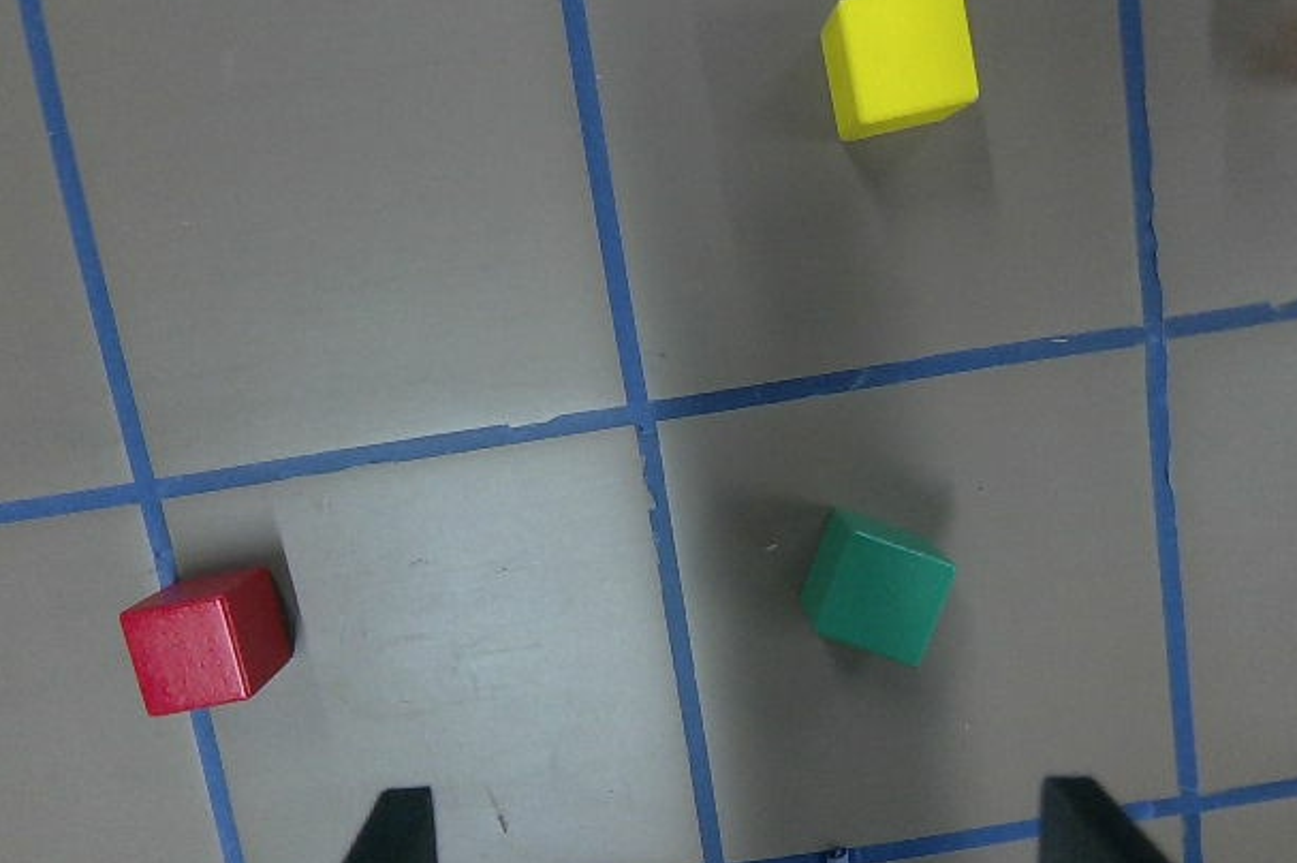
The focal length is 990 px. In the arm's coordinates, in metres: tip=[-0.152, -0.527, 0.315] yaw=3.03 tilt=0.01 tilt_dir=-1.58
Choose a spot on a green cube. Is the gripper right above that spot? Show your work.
Green cube: pixel (877, 588)
Where the gripper would land: (684, 499)
Gap right in the image ~ 0.080 m
Gap up in the image ~ -0.031 m
Image right, in the arm's axes = (cos(yaw), sin(yaw)) = (cos(3.03), sin(3.03)) = (-0.994, 0.111)
Image up, in the arm's axes = (-sin(yaw), cos(yaw)) = (-0.111, -0.994)
Move = gap right * image right + gap up * image up = 0.080 * (-0.994, 0.111) + (-0.031) * (-0.111, -0.994) = (-0.076, 0.040) m
Goal = tip + move = (-0.152, -0.527) + (-0.076, 0.040) = (-0.228, -0.487) m
Distance to move = sqrt((-0.076)**2 + 0.040**2) = 0.086 m
Lined up (within 0.02 m)? 0.086 >= 0.02, so no
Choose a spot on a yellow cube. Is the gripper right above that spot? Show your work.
Yellow cube: pixel (896, 43)
Where the gripper would land: (684, 499)
Gap right in the image ~ 0.085 m
Gap up in the image ~ 0.191 m
Image right, in the arm's axes = (cos(yaw), sin(yaw)) = (cos(3.03), sin(3.03)) = (-0.994, 0.111)
Image up, in the arm's axes = (-sin(yaw), cos(yaw)) = (-0.111, -0.994)
Move = gap right * image right + gap up * image up = 0.085 * (-0.994, 0.111) + 0.191 * (-0.111, -0.994) = (-0.106, -0.180) m
Goal = tip + move = (-0.152, -0.527) + (-0.106, -0.180) = (-0.258, -0.707) m
Distance to move = sqrt((-0.106)**2 + (-0.180)**2) = 0.209 m
Lined up (within 0.02 m)? 0.209 >= 0.02, so no
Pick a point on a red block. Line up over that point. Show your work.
Red block: pixel (208, 637)
Where the gripper would land: (684, 499)
Gap right in the image ~ -0.210 m
Gap up in the image ~ -0.050 m
Image right, in the arm's axes = (cos(yaw), sin(yaw)) = (cos(3.03), sin(3.03)) = (-0.994, 0.111)
Image up, in the arm's axes = (-sin(yaw), cos(yaw)) = (-0.111, -0.994)
Move = gap right * image right + gap up * image up = -0.210 * (-0.994, 0.111) + (-0.050) * (-0.111, -0.994) = (0.214, 0.026) m
Goal = tip + move = (-0.152, -0.527) + (0.214, 0.026) = (0.062, -0.501) m
Distance to move = sqrt(0.214**2 + 0.026**2) = 0.216 m
Lined up before moving (within 0.02 m)? 0.216 >= 0.02, so no
